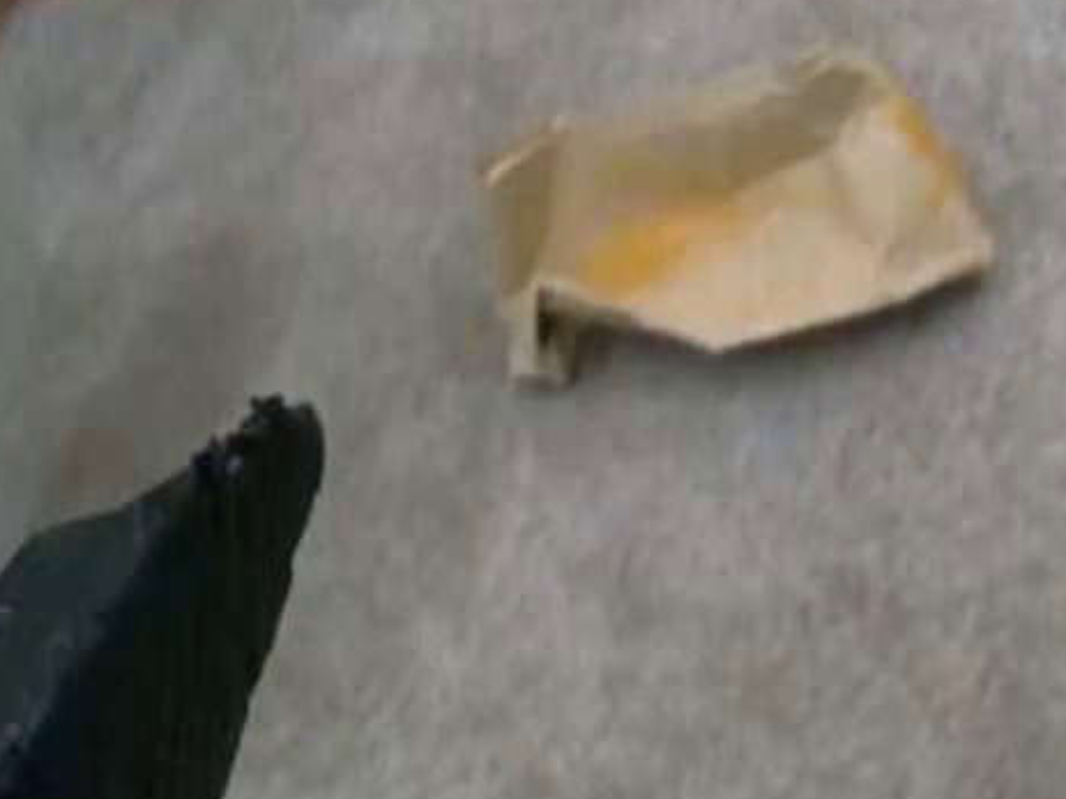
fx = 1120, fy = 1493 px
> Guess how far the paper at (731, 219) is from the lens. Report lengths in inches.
Close to 14.9 inches.
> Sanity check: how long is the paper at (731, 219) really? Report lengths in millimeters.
It's 162 millimeters long.
